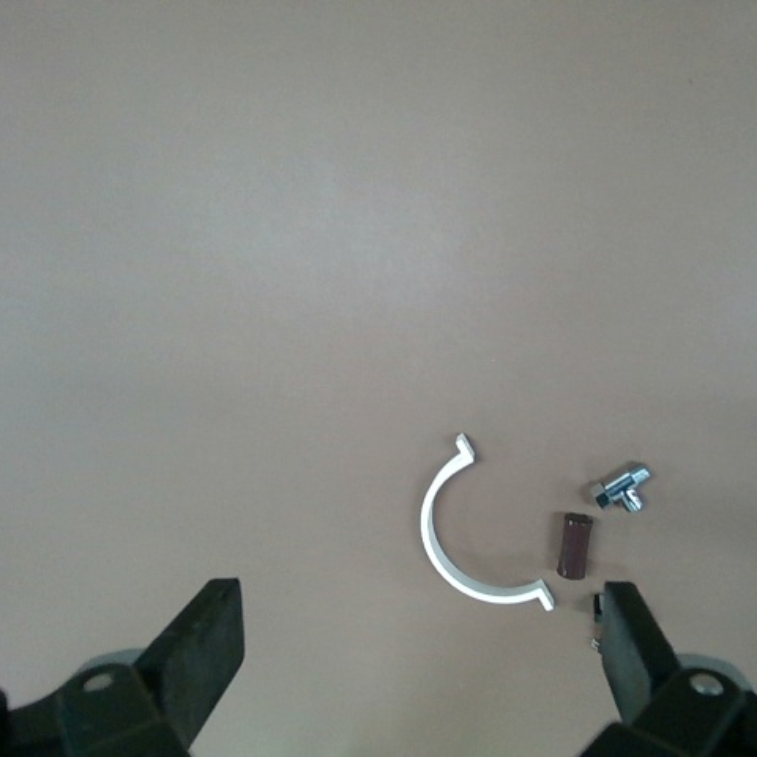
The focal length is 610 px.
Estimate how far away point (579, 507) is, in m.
0.628
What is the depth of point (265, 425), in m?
0.665
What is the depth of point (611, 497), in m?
0.600
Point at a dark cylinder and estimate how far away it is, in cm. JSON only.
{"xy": [576, 524], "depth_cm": 60.7}
